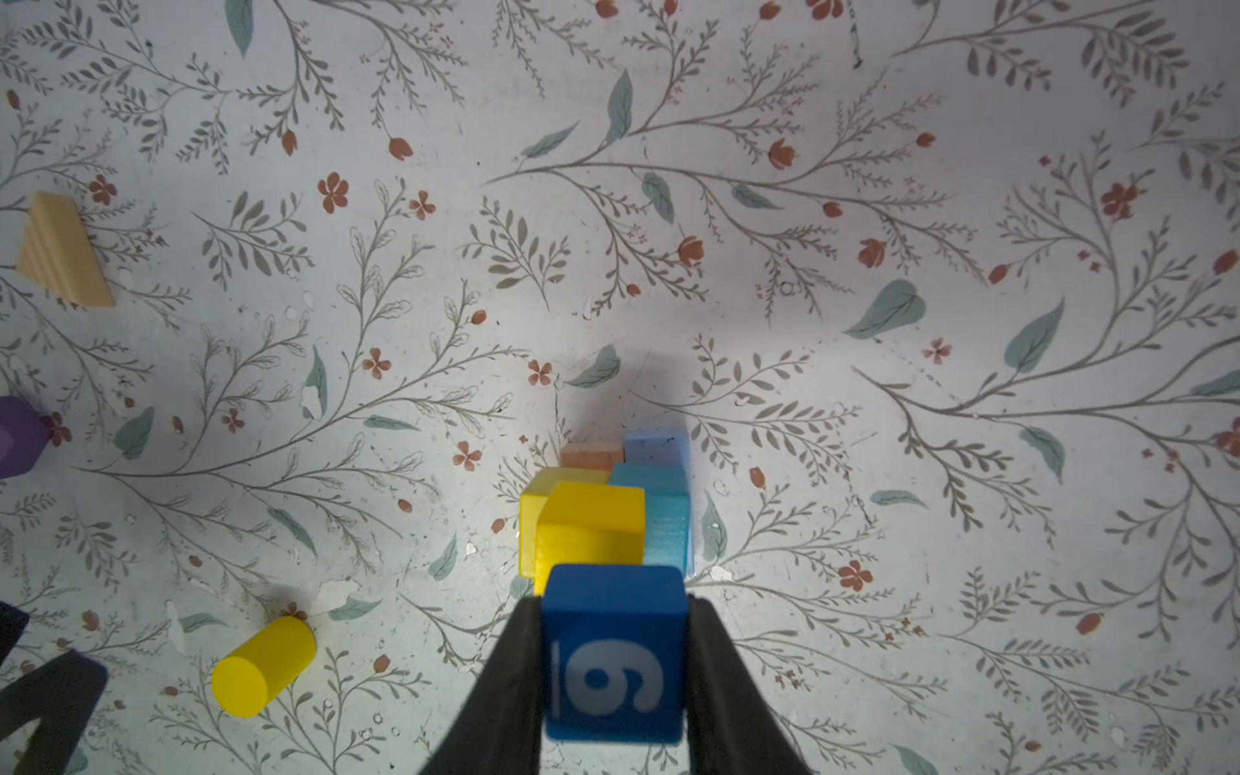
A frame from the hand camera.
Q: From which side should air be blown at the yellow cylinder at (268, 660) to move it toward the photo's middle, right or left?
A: left
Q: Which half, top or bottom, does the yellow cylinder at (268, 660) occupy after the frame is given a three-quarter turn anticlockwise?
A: top
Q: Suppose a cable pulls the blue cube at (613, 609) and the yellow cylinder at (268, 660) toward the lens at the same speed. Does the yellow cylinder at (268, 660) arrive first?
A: no
